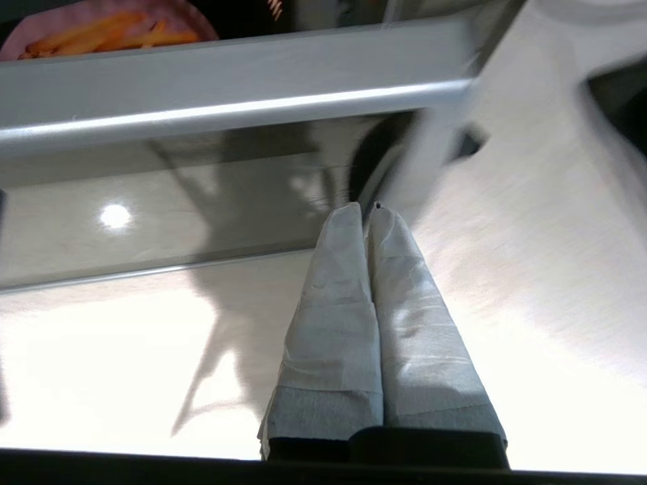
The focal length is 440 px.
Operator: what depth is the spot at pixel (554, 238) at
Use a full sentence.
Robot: In this image, the depth of the spot at pixel (554, 238) is roughly 0.442 meters.
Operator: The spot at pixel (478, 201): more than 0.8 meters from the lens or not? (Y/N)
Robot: N
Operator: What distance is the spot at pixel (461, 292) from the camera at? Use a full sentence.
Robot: The spot at pixel (461, 292) sits 0.424 meters from the camera.
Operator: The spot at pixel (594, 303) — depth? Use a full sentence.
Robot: Measured from the camera, the spot at pixel (594, 303) is 0.433 meters away.
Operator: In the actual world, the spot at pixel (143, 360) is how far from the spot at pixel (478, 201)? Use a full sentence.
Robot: The spot at pixel (143, 360) and the spot at pixel (478, 201) are 0.366 meters apart.
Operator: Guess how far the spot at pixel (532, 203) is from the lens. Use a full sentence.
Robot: The z-distance from the camera to the spot at pixel (532, 203) is 0.449 meters.
